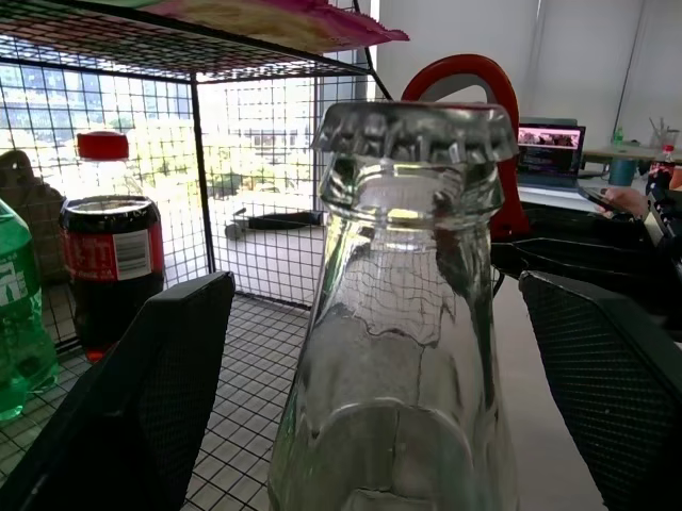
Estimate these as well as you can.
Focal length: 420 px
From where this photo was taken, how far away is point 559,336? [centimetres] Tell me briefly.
It's roughly 8.3 cm from the lens.
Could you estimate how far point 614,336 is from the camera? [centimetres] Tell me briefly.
Point 614,336 sits about 6.8 cm away.
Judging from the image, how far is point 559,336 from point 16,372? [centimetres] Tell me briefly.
I'd say 28.7 cm.
